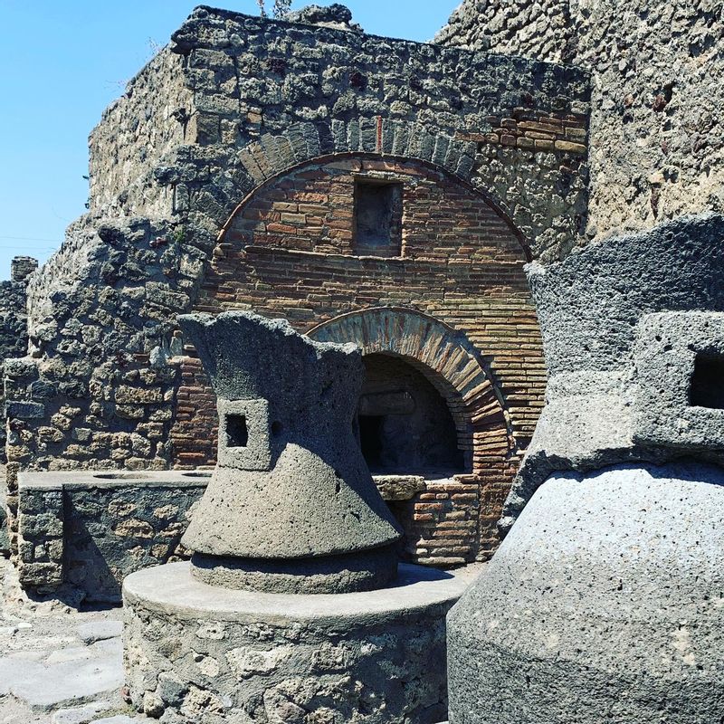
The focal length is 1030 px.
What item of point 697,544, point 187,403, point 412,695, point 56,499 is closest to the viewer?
point 697,544

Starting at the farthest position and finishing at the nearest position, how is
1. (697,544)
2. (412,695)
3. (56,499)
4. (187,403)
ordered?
(187,403), (56,499), (412,695), (697,544)

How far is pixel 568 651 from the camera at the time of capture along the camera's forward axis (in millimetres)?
2383

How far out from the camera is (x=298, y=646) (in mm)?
4168

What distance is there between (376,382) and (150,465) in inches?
85.9

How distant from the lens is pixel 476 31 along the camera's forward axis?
10469 mm

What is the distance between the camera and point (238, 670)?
419 centimetres

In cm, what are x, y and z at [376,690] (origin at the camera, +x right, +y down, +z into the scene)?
(6, 137, 428)

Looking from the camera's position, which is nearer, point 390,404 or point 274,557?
point 274,557

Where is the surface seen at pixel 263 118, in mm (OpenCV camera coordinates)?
(-776, -1927, 8141)

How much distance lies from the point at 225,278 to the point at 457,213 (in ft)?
6.80

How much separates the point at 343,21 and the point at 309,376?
210 inches

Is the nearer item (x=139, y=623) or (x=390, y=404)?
(x=139, y=623)

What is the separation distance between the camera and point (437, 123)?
28.3 ft

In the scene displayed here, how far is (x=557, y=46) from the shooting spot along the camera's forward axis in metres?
9.30

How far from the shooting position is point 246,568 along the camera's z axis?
4676 millimetres

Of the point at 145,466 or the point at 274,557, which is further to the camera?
the point at 145,466

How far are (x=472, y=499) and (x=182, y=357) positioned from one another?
8.70ft

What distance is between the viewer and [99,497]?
6.76 m

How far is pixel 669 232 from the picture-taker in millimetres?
2600

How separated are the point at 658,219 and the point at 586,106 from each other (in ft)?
4.83

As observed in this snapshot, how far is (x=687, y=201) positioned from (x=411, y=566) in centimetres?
399

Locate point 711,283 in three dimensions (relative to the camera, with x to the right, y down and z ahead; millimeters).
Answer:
(892, -200, 2629)
